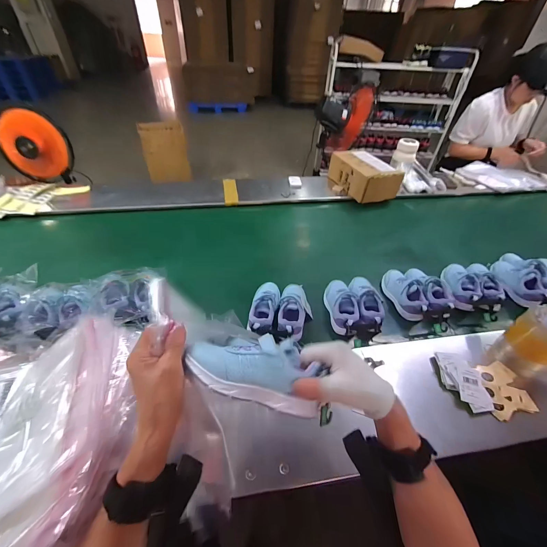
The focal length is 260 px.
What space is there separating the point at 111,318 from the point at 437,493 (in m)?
0.528

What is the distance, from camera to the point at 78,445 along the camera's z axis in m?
0.299

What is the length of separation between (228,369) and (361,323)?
483 millimetres

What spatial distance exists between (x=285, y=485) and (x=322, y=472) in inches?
3.18

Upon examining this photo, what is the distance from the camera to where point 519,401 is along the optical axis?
56.0cm

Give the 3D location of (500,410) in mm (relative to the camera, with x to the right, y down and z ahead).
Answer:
(466, 282, 548)

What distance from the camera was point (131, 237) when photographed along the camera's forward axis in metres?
1.144

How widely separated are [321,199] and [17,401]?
1144 mm

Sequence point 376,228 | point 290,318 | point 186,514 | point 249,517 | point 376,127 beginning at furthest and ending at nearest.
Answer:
point 376,127, point 376,228, point 290,318, point 249,517, point 186,514

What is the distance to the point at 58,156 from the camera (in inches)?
48.69

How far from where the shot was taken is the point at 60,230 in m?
1.075

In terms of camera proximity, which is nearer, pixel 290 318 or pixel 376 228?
pixel 290 318

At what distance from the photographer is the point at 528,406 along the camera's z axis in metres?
0.555

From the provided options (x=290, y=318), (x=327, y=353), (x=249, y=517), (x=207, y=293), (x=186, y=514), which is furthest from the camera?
(x=207, y=293)

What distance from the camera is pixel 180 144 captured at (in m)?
2.402

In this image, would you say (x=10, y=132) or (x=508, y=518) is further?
(x=10, y=132)

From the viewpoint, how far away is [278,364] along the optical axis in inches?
12.70

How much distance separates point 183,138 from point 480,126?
220.2cm

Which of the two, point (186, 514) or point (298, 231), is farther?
point (298, 231)

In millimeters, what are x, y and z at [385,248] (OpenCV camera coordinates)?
(445, -97, 1058)

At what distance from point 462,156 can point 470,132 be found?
0.422 feet

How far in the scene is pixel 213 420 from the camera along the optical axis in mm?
356

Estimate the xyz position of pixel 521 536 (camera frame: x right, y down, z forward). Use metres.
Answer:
(0.645, 0.685, 0.690)
